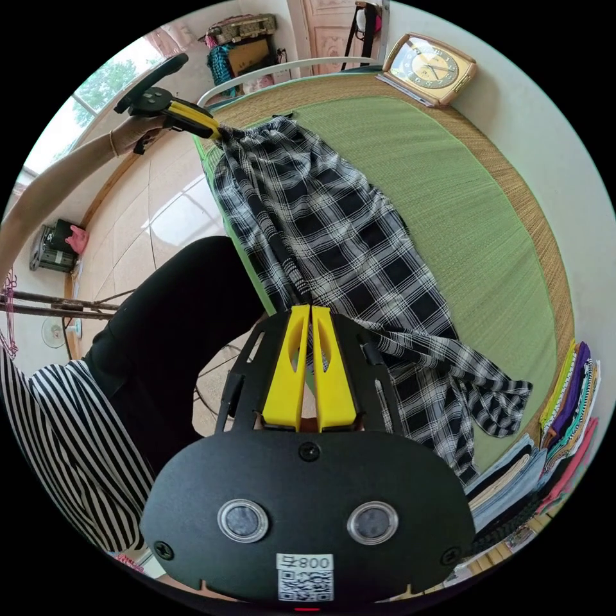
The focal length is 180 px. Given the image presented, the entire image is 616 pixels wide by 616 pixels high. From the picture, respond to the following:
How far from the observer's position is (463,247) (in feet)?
0.725

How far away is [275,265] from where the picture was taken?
22.6 cm

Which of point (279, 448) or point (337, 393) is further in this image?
point (337, 393)

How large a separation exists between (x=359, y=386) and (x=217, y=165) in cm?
41.3

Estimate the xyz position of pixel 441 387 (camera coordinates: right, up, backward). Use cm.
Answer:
(18.8, -10.8, -20.5)

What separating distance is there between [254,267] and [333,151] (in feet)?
0.824

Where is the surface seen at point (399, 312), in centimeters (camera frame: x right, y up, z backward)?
(11.9, 0.1, -22.3)

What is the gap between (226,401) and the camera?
6.3cm

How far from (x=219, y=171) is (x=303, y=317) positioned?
34.5 cm

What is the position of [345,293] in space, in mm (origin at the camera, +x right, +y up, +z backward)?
(45, 25, -229)

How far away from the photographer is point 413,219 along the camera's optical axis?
0.227 metres

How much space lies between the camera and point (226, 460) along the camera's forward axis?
3.9cm

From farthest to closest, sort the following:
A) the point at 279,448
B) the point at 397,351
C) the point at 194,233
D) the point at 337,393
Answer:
the point at 194,233 → the point at 397,351 → the point at 337,393 → the point at 279,448

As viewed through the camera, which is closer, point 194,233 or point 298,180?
point 298,180

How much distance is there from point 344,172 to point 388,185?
0.074 metres

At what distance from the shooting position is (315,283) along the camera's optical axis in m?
0.229

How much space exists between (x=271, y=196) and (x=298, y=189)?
0.042m

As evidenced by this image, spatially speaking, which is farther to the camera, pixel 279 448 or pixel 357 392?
pixel 357 392

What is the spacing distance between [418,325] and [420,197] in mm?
212

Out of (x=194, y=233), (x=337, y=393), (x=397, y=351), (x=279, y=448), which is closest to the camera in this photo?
(x=279, y=448)

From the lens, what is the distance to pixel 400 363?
21.0 centimetres

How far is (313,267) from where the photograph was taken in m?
0.230

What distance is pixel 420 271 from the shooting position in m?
0.222
